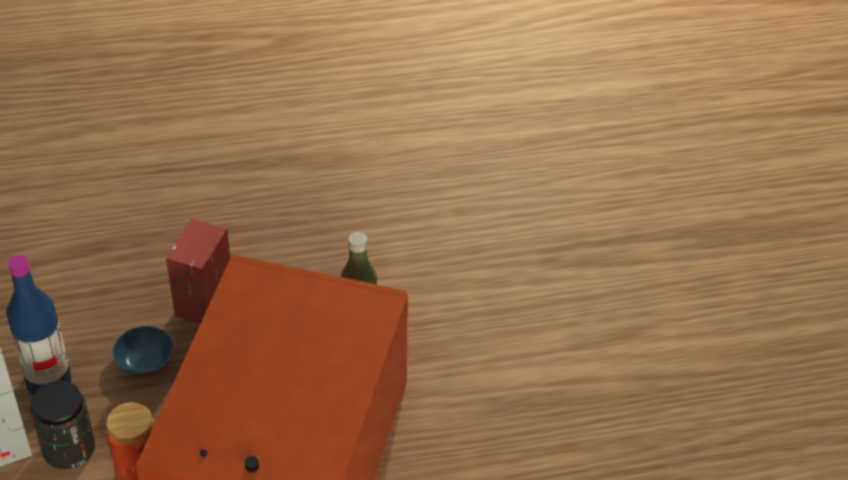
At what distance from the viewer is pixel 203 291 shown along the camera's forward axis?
273.3 cm

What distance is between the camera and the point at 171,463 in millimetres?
2344

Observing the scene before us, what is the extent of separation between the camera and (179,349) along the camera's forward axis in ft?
9.094

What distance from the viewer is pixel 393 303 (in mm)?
2549

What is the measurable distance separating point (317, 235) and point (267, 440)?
651 millimetres

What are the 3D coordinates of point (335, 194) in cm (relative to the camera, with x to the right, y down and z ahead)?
(-16.4, -8.4, 301.8)

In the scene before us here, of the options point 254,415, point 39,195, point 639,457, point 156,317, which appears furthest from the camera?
point 39,195

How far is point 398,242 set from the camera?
2.941m

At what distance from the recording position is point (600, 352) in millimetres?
2781

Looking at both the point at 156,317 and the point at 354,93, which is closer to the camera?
the point at 156,317

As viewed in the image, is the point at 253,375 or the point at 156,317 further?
the point at 156,317

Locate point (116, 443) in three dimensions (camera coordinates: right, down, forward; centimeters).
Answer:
(-46.8, 31.0, 248.0)

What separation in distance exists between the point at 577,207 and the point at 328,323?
0.676 metres

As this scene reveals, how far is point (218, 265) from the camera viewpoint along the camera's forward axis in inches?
108.66

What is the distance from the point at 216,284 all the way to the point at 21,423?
41.3 centimetres

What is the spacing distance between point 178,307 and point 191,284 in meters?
0.082

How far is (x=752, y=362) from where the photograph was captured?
2771 mm

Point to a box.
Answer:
[197, 268]
